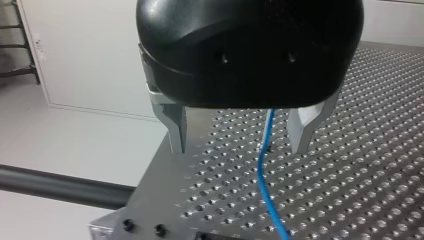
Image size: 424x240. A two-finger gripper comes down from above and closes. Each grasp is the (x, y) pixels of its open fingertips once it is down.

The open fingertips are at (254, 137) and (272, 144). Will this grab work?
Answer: Yes

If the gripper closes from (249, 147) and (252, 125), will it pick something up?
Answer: No

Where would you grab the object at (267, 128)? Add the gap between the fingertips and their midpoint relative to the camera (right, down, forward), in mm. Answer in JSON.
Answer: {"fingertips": [[248, 139], [282, 145]], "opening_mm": 43, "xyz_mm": [64, 16, 386]}

